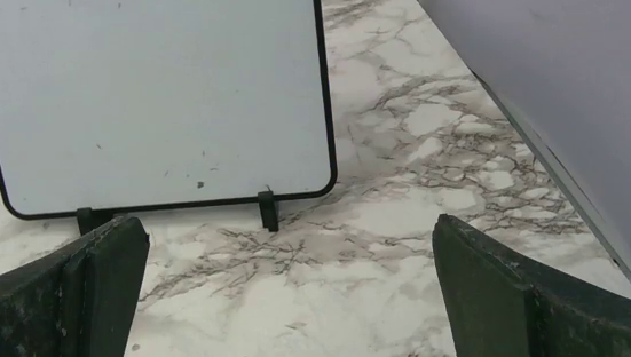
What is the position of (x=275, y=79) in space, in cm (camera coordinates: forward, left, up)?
(39.2, 3.2, 7.9)

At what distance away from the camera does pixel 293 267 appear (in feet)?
1.342

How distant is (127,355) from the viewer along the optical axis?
373 millimetres

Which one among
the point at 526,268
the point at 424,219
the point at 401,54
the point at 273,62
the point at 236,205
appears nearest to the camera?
the point at 526,268

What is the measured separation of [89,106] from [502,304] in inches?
15.35

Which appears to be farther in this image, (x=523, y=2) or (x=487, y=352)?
(x=523, y=2)

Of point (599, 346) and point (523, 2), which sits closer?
point (599, 346)

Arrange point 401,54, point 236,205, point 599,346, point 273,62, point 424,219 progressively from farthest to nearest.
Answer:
point 401,54, point 236,205, point 424,219, point 273,62, point 599,346

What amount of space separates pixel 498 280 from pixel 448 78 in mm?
472

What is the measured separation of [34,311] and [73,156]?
1.213ft

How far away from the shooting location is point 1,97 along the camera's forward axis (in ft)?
1.338

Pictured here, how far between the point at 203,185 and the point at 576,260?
0.304 metres

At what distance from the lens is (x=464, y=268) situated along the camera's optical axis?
12.0 centimetres

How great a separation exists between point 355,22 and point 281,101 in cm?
27.7

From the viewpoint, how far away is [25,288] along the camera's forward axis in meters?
0.085

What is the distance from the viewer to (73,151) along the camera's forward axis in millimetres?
418

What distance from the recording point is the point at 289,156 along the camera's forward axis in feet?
1.342

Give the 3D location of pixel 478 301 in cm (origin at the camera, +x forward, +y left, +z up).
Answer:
(11.1, -3.6, -2.7)

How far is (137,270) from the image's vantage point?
0.455 ft

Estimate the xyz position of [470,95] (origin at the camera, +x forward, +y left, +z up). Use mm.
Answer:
(519, -161, 87)

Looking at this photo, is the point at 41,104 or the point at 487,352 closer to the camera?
the point at 487,352

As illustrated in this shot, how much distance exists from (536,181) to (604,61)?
0.367 ft

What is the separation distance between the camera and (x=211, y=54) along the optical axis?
389 mm
